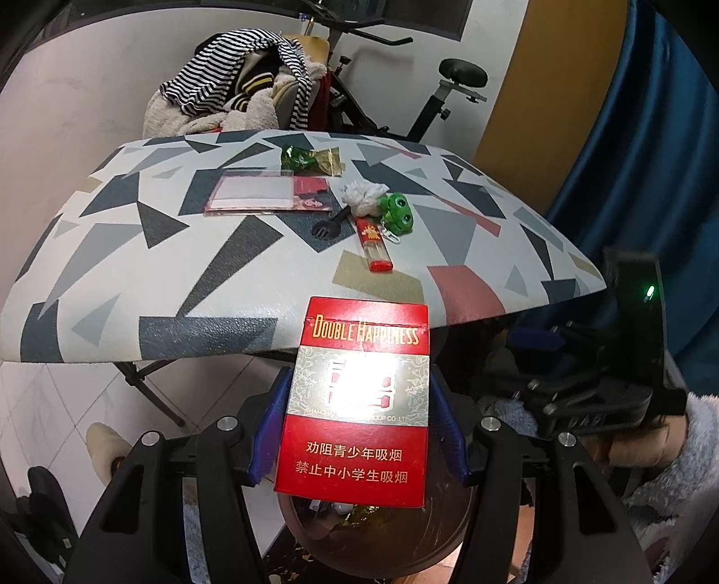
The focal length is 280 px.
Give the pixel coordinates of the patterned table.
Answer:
(112, 269)

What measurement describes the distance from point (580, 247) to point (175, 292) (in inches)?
34.34

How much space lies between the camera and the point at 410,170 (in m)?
0.496

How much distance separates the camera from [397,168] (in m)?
0.488

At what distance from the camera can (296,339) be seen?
20.7 centimetres

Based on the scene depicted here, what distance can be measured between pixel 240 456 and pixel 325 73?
3.552 ft

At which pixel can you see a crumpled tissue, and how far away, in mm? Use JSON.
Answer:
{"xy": [362, 197], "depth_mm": 301}

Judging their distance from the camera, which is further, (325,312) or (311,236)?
(311,236)

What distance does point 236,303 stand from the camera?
8.19 inches

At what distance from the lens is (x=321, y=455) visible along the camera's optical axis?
87 mm

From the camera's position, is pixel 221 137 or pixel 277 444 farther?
pixel 221 137

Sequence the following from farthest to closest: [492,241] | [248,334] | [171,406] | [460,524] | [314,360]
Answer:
[171,406] > [492,241] > [460,524] > [248,334] > [314,360]

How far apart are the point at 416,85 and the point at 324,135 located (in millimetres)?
918

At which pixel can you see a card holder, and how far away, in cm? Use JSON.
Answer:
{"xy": [269, 192], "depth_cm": 32.2}

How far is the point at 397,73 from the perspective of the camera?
1.061 meters

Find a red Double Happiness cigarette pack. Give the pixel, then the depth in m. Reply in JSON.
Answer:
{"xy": [357, 395], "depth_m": 0.101}

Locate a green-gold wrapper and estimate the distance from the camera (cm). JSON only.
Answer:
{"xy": [309, 159], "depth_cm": 38.1}

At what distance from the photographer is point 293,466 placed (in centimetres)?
8.4

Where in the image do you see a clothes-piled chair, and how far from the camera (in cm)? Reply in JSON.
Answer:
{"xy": [237, 98], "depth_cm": 65.3}

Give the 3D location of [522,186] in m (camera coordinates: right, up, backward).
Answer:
(0.509, 0.347, -0.693)

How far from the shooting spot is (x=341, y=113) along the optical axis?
1.098 meters

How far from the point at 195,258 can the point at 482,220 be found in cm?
40.9

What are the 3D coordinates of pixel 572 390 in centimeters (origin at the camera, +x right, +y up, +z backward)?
(13.5, -5.8, -12.8)
